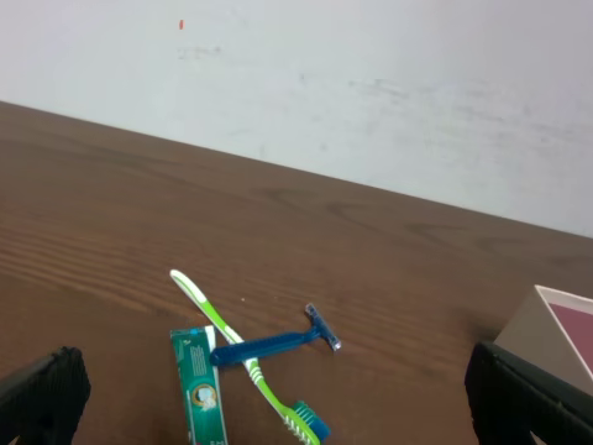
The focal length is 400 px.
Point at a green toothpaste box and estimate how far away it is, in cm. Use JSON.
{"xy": [192, 340], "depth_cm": 29.2}
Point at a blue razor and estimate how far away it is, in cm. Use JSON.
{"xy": [232, 354], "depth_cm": 28.5}
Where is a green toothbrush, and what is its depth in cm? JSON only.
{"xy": [298, 427], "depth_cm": 25.3}
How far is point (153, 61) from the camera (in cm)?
56.6
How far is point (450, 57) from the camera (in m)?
0.51
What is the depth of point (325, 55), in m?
0.53
